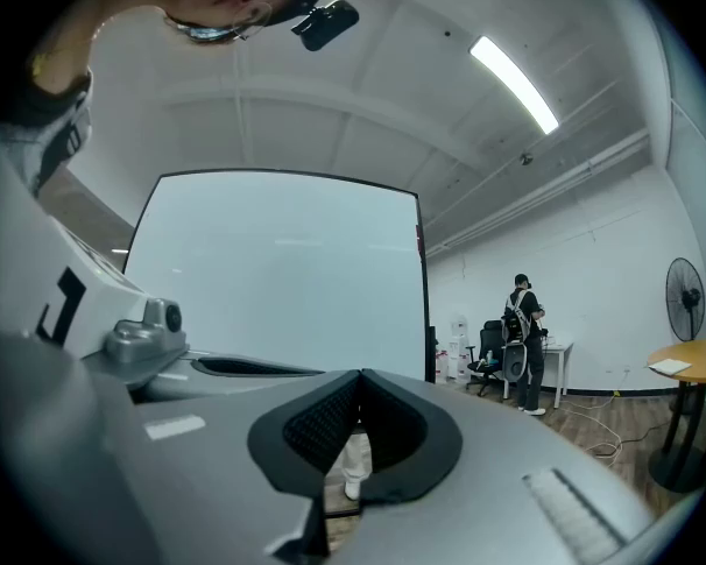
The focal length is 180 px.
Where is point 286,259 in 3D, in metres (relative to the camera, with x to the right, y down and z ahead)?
(-0.220, -0.076, 0.559)

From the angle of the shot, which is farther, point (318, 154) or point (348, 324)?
point (318, 154)

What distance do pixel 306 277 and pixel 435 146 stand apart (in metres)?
3.010

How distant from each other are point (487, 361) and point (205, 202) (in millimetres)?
3641

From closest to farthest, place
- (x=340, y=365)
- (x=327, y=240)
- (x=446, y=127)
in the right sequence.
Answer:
(x=340, y=365) → (x=327, y=240) → (x=446, y=127)

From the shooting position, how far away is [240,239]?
1.773 feet

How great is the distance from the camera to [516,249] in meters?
2.243

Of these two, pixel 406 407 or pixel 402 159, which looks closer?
pixel 406 407

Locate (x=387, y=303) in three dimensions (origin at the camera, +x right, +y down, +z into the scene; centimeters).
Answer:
(11.8, 7.2, 59.4)

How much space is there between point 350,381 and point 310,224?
59.1cm

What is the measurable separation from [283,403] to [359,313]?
51.0cm

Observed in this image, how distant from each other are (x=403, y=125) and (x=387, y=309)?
278.7 cm

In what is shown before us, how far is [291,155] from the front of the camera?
2626 mm

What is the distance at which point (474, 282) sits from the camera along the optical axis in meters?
3.103

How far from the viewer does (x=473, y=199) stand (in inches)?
111.01

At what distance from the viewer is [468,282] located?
10.638 feet

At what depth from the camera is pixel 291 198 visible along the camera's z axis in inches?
24.00

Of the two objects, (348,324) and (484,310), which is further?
(484,310)

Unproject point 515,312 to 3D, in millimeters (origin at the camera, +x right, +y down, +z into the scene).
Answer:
(1919, 361, 1604)

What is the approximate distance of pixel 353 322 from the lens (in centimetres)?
55.8

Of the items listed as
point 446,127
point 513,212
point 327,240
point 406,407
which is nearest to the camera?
point 406,407

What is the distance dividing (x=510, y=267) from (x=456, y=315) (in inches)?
60.48

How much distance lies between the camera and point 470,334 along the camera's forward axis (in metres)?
3.049
